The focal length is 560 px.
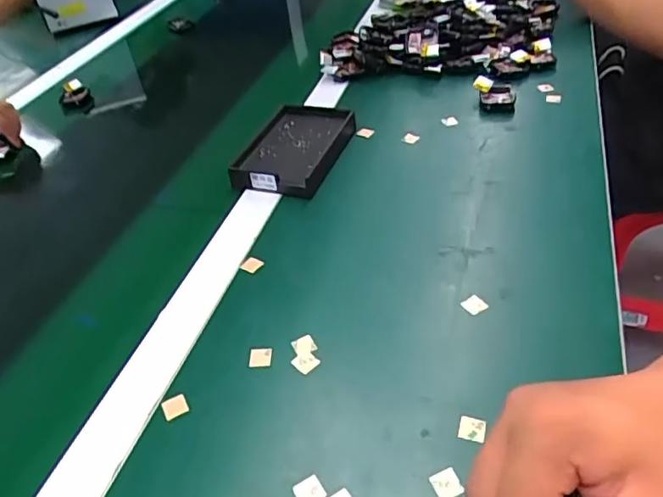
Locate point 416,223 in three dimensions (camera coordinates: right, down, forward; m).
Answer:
(0.078, -0.023, 0.510)

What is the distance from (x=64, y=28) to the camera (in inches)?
39.65

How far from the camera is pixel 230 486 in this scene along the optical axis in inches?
13.15

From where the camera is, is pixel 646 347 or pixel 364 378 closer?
pixel 364 378

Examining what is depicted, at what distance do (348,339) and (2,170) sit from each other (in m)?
0.53

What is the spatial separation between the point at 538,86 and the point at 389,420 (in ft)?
1.59

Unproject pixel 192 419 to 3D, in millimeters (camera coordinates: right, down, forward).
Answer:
(-92, 114, 371)

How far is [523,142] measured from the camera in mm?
595

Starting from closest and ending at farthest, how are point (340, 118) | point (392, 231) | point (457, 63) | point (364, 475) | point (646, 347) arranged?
point (364, 475)
point (392, 231)
point (340, 118)
point (457, 63)
point (646, 347)

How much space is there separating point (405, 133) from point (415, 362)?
30.8 centimetres

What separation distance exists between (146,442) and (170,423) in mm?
19

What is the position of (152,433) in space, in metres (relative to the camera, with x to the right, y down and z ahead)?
(-0.118, 0.122, 0.366)

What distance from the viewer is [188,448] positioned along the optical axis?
1.163 ft

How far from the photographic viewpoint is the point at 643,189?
904mm

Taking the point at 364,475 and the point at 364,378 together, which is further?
the point at 364,378

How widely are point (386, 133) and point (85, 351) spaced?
1.970 ft

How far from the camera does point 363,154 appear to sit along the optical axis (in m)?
0.59

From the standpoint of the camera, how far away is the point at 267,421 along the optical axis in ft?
1.20

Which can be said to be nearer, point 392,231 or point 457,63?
point 392,231

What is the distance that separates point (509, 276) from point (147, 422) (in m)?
0.29

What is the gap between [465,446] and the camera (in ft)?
1.11

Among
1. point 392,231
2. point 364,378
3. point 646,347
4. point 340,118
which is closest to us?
point 364,378

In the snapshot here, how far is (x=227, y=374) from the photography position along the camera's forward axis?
39.5cm
